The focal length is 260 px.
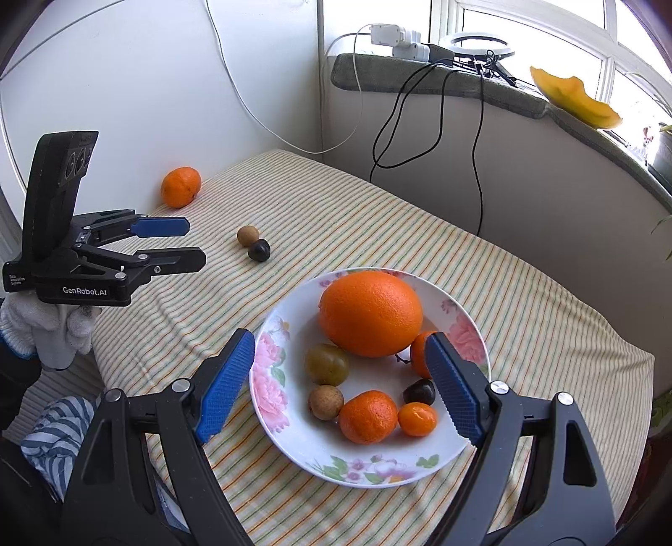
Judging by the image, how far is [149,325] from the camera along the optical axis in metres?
0.22

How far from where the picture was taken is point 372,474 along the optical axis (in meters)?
0.12

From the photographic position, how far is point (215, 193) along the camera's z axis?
0.38 m

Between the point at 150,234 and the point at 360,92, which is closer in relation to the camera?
the point at 150,234

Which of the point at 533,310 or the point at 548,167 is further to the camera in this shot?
the point at 548,167

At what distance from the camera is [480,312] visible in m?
0.23

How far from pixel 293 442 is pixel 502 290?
25.5 centimetres

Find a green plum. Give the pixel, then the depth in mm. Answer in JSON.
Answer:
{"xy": [326, 363], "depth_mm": 173}

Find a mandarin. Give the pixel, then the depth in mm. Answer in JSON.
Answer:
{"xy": [180, 186], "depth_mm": 333}

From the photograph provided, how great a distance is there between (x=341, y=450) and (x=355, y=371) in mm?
67

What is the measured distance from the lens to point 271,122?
0.46 metres

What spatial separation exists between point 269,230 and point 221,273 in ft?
0.28

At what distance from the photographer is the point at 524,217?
13.85 inches

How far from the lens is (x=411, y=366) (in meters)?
0.19

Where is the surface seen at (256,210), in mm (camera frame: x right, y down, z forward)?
(-113, -79, 347)

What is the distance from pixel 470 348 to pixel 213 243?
0.31 meters

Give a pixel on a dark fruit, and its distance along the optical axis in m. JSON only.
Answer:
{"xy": [418, 392], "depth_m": 0.163}

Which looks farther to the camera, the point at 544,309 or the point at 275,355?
the point at 544,309

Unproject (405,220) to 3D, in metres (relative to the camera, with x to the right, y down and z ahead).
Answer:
(0.089, -0.060, 0.325)

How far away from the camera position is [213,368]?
0.260 feet

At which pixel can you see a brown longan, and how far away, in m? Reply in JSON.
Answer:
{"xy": [325, 401], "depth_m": 0.154}

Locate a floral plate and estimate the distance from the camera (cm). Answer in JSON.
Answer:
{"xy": [268, 391], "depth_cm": 16.0}
